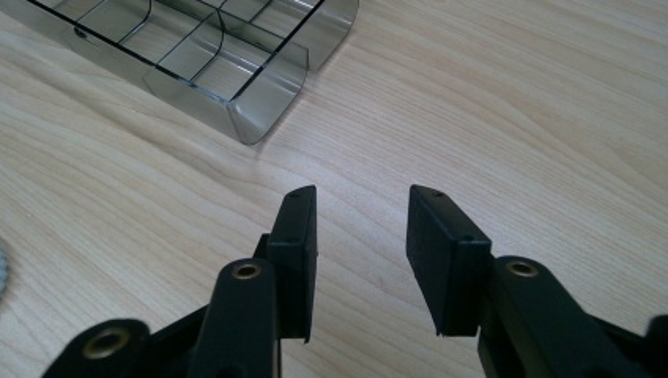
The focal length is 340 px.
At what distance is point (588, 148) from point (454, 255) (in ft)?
0.576

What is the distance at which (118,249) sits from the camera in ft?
0.533

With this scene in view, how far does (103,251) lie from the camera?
162 millimetres

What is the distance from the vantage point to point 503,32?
9.09 inches

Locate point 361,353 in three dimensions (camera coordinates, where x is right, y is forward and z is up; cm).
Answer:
(1.2, 14.7, -7.1)

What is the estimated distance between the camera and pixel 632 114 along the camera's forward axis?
20.6 cm

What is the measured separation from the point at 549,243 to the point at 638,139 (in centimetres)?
9.4

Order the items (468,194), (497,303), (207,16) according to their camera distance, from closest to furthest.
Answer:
(497,303) → (468,194) → (207,16)

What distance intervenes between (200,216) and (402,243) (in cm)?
10.1

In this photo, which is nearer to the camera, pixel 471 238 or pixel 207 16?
pixel 471 238

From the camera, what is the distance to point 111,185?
0.176 m

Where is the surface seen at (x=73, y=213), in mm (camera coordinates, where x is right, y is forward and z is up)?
(-130, 169, -12)

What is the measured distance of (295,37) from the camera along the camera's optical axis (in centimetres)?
16.4

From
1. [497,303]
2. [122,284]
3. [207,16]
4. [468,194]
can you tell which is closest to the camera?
[497,303]

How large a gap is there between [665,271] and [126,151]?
0.924 feet

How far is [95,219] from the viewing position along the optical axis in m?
0.168

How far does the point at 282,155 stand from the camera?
0.612 ft

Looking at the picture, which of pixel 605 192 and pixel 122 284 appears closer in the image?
pixel 122 284

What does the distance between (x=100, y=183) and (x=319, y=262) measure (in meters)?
0.121

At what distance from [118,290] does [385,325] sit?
122mm

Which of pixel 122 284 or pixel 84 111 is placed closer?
pixel 122 284

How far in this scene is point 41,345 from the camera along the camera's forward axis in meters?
0.145

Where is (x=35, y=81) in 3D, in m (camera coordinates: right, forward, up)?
(-0.178, 0.203, 0.064)
